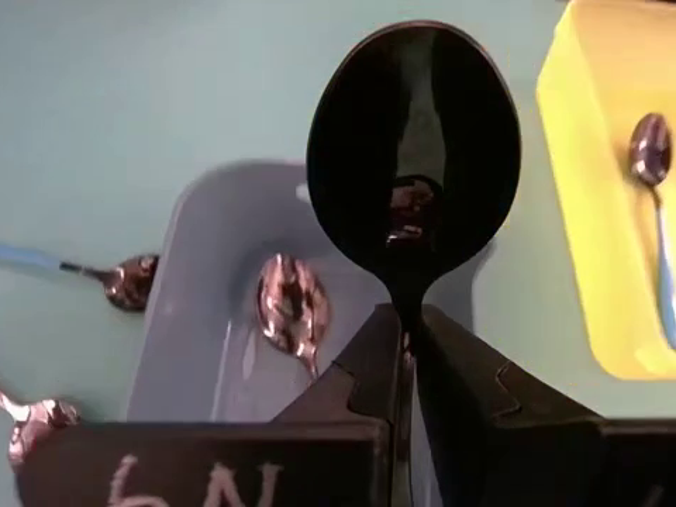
Give me the depth of the dark spoon near 414,148. [inches]
3.7 inches
Give me the depth of point 547,127. [inches]
12.9 inches
Give me the depth of point 417,126. [inches]
3.7 inches
Give me the depth of point 52,383. [inches]
9.6 inches
